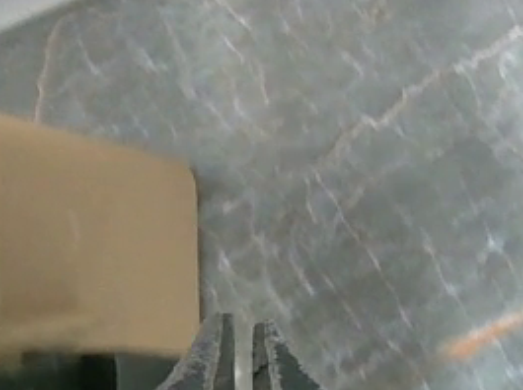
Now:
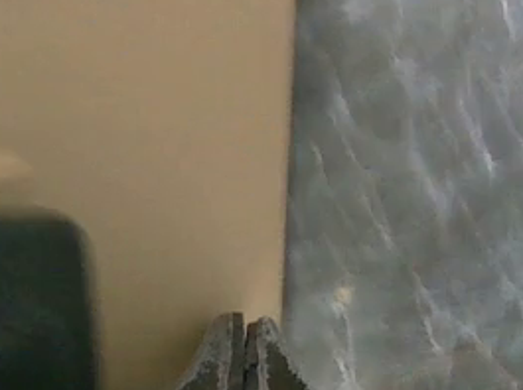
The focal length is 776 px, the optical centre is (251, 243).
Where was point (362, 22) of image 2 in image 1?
[233, 215]
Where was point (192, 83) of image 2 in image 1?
[153, 259]
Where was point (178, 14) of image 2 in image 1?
[146, 226]
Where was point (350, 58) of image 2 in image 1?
[228, 235]
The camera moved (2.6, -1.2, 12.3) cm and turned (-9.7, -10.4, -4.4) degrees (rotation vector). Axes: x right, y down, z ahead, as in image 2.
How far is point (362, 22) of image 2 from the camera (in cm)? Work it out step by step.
Same point in image 1: (233, 215)
Lens distortion: small
Without the rotation = (233, 215) rotated by (9.7, 10.4, 4.4) degrees = (384, 84)
Shift in y = 84 - 22 = 62 px
Pixels from centre = 84 - 243 = -159 px
Depth = (focal length * move down - pixels from centre * move ahead) / shift = (776 * (-1.2) - (-159) * 12.3) / 62 = (-931.2 - (-1955.7)) / 62 = 1024.5 / 62 = 16.5 cm
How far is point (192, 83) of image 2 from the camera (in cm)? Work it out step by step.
Same point in image 1: (153, 259)
Lens distortion: small
Without the rotation = (153, 259) rotated by (9.7, 10.4, 4.4) degrees = (298, 125)
Shift in x = 298 - 192 = 106 px
Pixels from centre = 298 - 251 = 47 px
Depth = (focal length * move right - pixels from centre * move ahead) / shift = (776 * 2.6 - 47 * 12.3) / 106 = (2017.6 - 578.1) / 106 = 1439.5 / 106 = 13.6 cm
